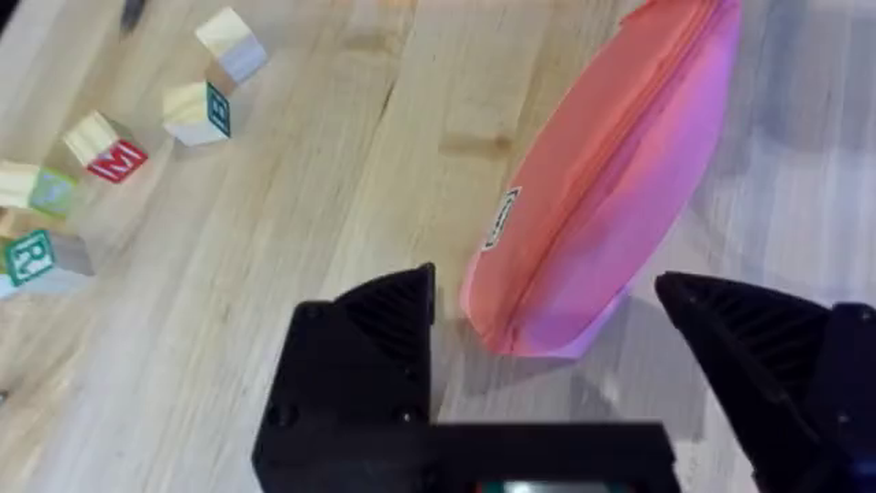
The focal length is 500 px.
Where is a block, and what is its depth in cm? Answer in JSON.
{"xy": [226, 36], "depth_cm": 33.3}
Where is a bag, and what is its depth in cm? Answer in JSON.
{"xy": [604, 184], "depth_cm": 21.6}
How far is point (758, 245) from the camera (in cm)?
29.4
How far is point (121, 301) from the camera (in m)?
0.32
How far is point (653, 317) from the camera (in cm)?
28.9
